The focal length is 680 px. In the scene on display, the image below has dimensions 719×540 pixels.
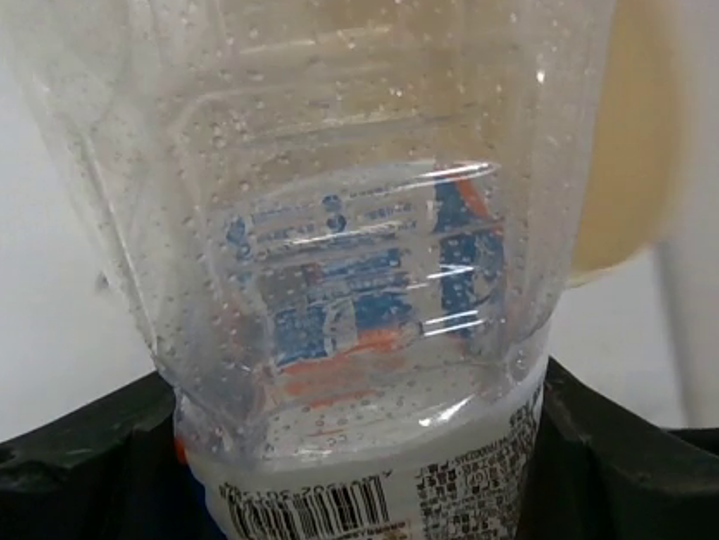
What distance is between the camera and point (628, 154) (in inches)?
14.27

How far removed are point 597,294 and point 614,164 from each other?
312 millimetres

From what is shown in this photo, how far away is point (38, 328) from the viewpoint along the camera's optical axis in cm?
39.2

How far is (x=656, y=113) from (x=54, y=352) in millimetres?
362

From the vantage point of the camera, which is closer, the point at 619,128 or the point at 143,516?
the point at 143,516

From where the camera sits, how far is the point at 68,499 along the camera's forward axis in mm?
68

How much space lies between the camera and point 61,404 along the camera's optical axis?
1.283 ft

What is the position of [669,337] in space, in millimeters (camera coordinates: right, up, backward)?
(333, -72, -704)

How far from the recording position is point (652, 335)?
2.255 ft

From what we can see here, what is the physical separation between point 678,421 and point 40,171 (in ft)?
2.06

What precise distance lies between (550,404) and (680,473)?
3.0 centimetres

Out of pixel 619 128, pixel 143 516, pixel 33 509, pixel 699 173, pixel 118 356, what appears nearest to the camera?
pixel 33 509

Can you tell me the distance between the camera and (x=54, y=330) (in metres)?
0.40

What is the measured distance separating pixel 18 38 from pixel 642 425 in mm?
430

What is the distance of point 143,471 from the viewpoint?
0.288 ft

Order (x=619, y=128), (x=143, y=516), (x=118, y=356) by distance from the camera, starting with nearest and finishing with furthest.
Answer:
(x=143, y=516)
(x=619, y=128)
(x=118, y=356)

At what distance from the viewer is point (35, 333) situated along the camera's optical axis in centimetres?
39.1

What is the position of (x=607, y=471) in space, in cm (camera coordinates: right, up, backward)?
(2.6, -2.1, -6.9)

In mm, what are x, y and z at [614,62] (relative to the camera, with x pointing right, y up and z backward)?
(147, 120, -380)

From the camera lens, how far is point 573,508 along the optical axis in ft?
0.26

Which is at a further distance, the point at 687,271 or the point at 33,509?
the point at 687,271

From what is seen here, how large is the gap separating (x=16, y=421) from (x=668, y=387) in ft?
1.95

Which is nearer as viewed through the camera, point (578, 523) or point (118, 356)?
point (578, 523)
